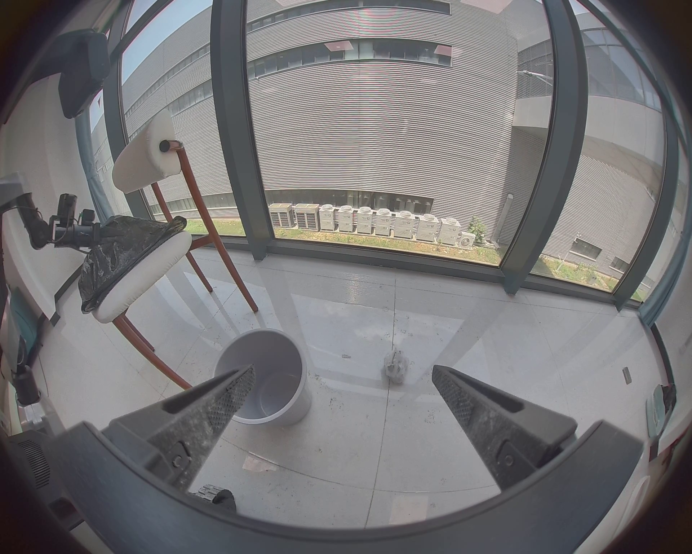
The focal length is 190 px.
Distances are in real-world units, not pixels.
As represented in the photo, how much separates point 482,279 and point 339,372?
0.899 metres

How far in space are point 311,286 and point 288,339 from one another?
482 millimetres

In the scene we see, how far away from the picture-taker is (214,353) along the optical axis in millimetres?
623

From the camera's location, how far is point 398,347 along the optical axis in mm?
651

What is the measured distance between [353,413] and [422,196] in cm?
91.4

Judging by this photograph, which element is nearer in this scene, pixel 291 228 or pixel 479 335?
pixel 479 335

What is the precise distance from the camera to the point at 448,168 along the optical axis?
689mm

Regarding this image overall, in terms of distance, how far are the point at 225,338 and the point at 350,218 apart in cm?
81.8

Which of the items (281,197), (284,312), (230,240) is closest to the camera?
(284,312)

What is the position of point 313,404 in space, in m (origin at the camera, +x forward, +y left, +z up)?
(0.509, 0.094, -0.392)

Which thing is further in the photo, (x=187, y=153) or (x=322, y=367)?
(x=187, y=153)

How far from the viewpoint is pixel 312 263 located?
3.412 ft

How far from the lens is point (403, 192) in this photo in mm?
810

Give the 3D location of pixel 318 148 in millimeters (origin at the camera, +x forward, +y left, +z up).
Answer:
(764, 117, 598)

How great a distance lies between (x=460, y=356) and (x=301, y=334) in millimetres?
614

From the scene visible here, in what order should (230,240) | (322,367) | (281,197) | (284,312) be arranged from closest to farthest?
1. (322,367)
2. (284,312)
3. (281,197)
4. (230,240)

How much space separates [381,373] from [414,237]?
688 millimetres

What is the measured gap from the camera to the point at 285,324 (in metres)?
0.735

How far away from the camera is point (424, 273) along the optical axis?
95.7 cm

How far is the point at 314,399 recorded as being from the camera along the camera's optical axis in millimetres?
523

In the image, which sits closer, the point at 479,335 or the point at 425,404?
the point at 425,404

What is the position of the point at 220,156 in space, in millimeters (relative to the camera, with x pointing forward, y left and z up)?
(857, 724, 708)

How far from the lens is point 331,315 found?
76.7 centimetres
